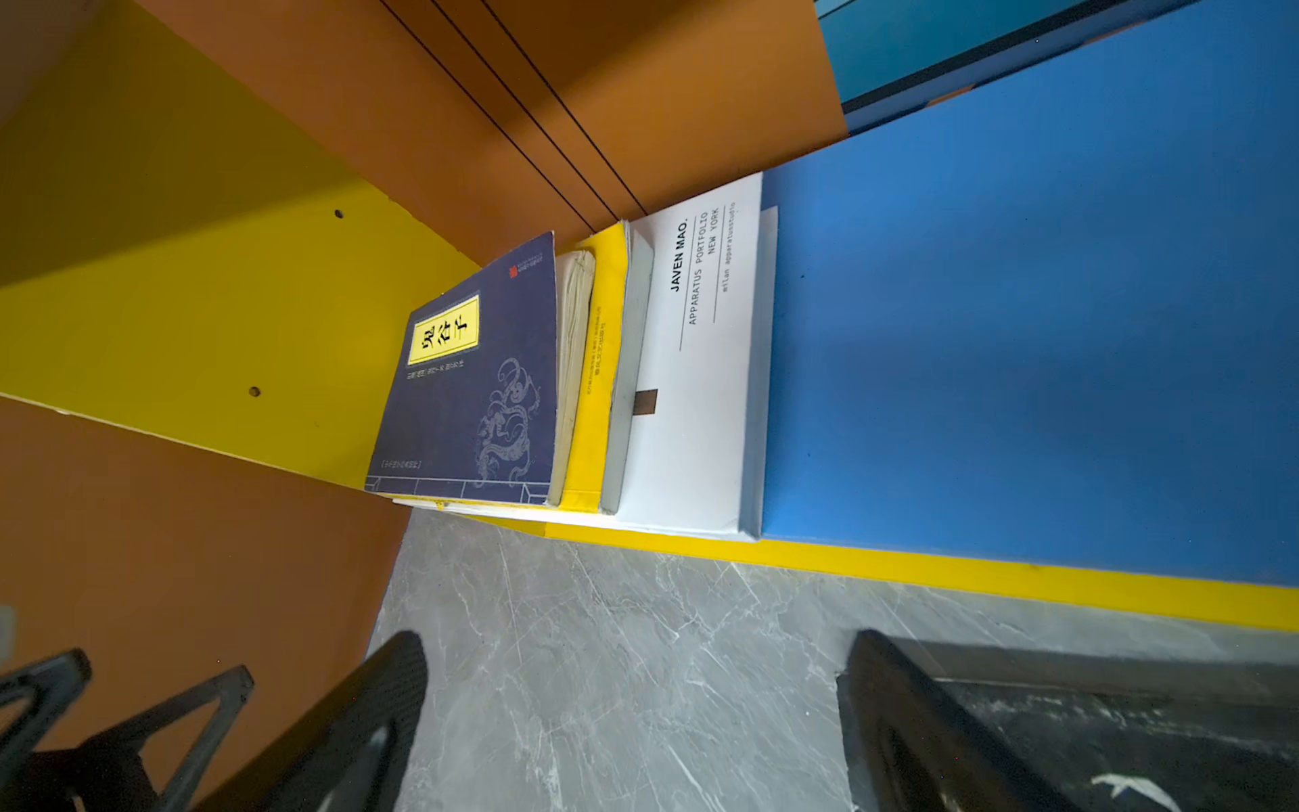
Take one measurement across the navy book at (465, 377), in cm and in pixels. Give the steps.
Physical size ≈ 13.0 cm
Opposite edges: (458, 498), (471, 277)
Apparent size = √((471 - 458)² + (498 - 277)²) = 221 px
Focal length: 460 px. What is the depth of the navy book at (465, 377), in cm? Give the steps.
Distance from the camera = focal length · physical size / apparent size = 460 · 13.0 / 221 = 27.1 cm
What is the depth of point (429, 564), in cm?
55.8
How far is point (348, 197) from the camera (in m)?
0.328
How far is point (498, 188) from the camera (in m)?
0.498
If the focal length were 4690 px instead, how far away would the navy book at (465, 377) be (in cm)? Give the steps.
Distance from the camera = focal length · physical size / apparent size = 4690 · 13.0 / 221 = 275.9 cm
